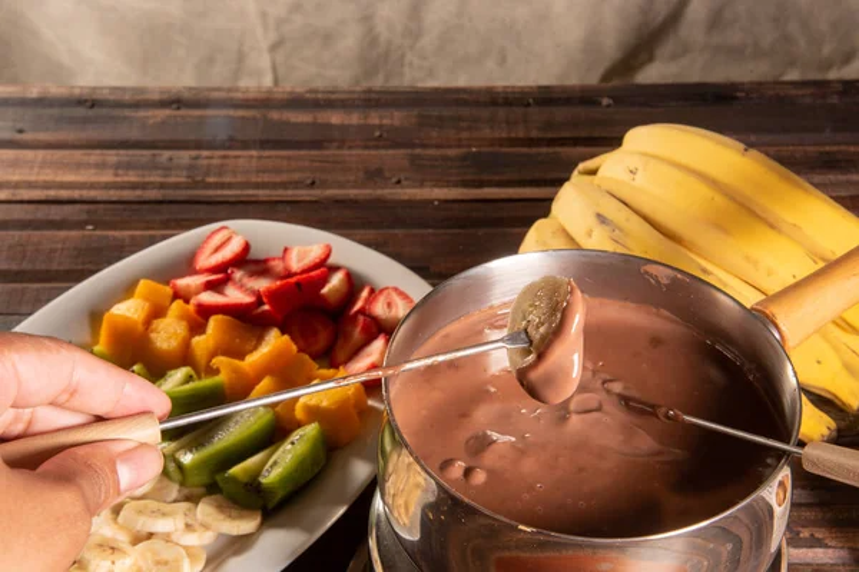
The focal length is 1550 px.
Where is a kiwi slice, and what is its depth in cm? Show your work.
Pixel: (225, 445)
Endpoints: (181, 472), (274, 413)
Apparent span = √((274 - 181)² + (472 - 413)²) = 110 px
Actual span ≈ 5.1 cm
Depth = focal length × actual span / apparent span = 1550 × 5.1 / 110 = 71.9 cm
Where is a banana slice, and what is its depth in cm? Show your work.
Pixel: (152, 516)
Endpoints: (119, 514), (183, 518)
Apparent span = √((183 - 119)² + (518 - 514)²) = 64 px
Actual span ≈ 2.9 cm
Depth = focal length × actual span / apparent span = 1550 × 2.9 / 64 = 70.2 cm
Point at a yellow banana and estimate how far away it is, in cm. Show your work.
Pixel: (649, 243)
Endpoints: (563, 186), (858, 403)
Apparent span = √((858 - 563)² + (403 - 186)²) = 366 px
Actual span ≈ 17.5 cm
Depth = focal length × actual span / apparent span = 1550 × 17.5 / 366 = 74.1 cm
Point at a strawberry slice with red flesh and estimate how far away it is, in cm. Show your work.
Pixel: (294, 291)
Endpoints: (267, 303), (327, 276)
Apparent span = √((327 - 267)² + (303 - 276)²) = 66 px
Actual span ≈ 3.4 cm
Depth = focal length × actual span / apparent span = 1550 × 3.4 / 66 = 79.8 cm
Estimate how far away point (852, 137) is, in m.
0.907
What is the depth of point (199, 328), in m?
0.793
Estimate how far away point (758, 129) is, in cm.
92.0
